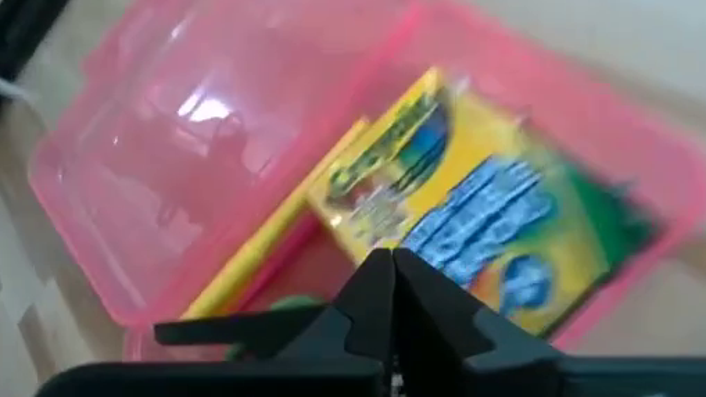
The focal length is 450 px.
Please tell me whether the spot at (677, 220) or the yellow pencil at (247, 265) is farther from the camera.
the yellow pencil at (247, 265)
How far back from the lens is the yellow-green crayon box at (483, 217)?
138 millimetres
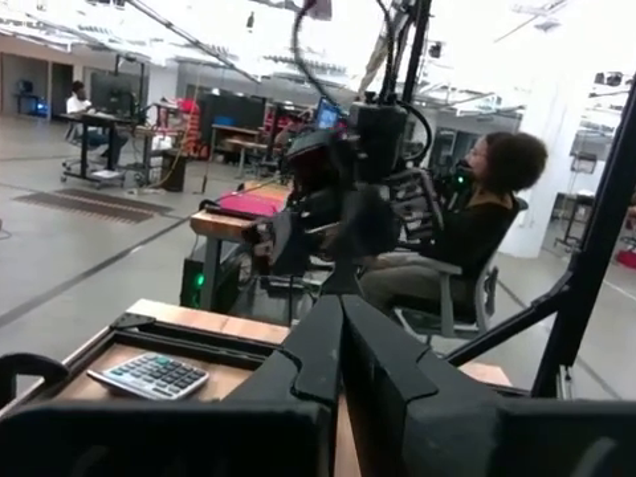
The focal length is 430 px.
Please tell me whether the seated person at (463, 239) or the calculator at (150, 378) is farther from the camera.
the seated person
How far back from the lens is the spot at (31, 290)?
2669 millimetres
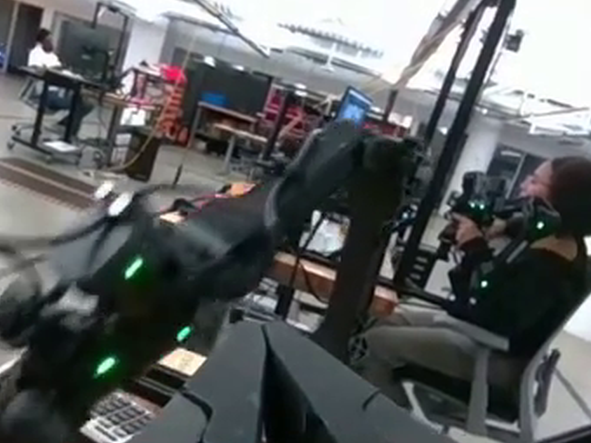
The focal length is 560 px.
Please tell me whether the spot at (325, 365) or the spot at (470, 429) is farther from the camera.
the spot at (470, 429)
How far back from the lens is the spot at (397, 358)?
1600 millimetres
